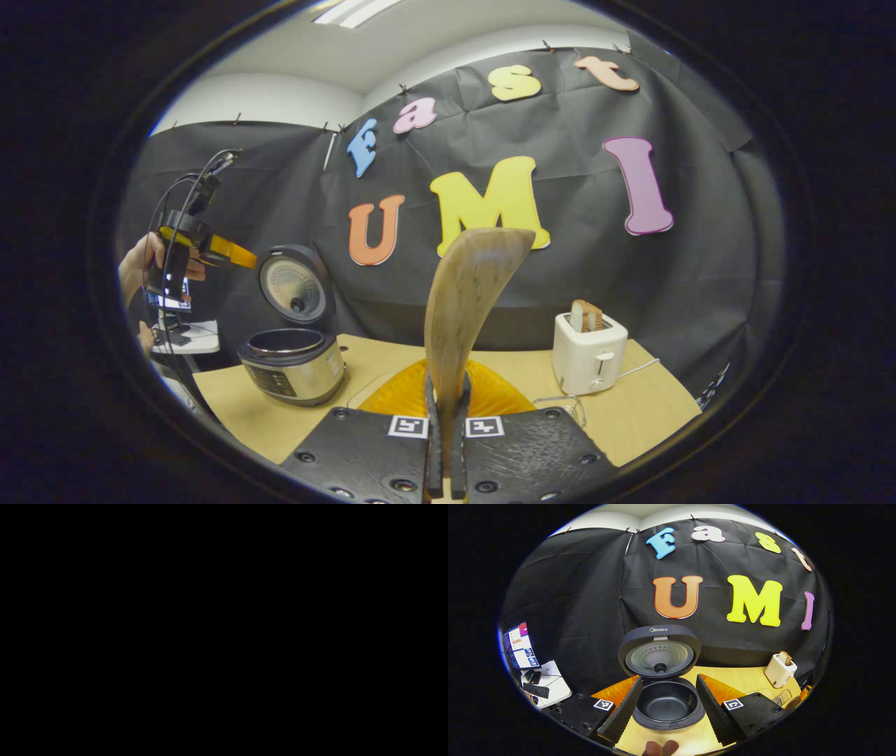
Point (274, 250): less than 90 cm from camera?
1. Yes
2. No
1
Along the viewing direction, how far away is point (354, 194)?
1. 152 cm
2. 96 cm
2
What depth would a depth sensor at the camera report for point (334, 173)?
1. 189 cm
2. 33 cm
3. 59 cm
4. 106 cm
4
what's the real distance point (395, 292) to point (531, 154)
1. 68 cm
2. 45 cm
1
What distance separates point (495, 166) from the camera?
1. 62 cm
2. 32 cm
1
